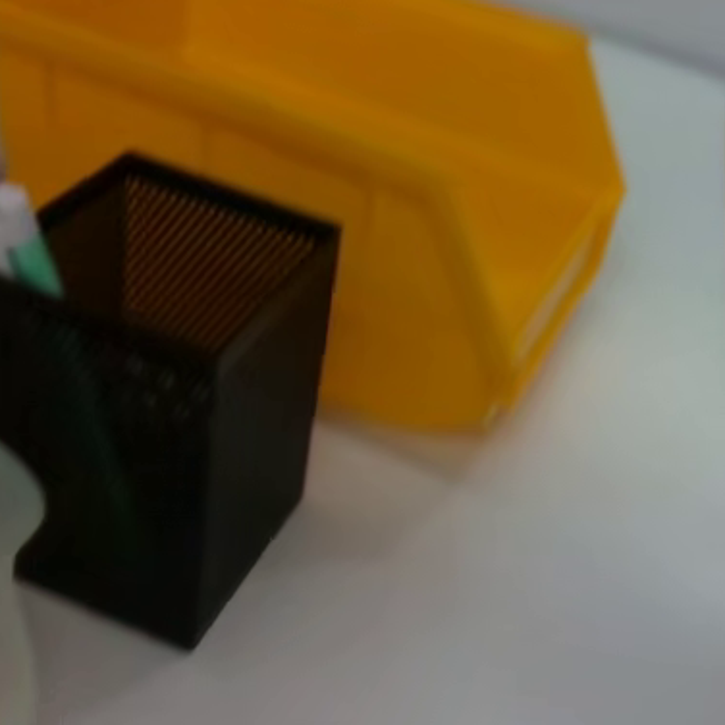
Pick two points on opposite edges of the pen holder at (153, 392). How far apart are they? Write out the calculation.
Real size: about 13.1 cm
Edges: (99, 610), (167, 170)
Size in pixels = sqrt((167 - 99)^2 + (610 - 170)^2) = 445 px
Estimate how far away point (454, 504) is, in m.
0.41
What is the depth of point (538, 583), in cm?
39.2
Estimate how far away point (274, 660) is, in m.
0.35
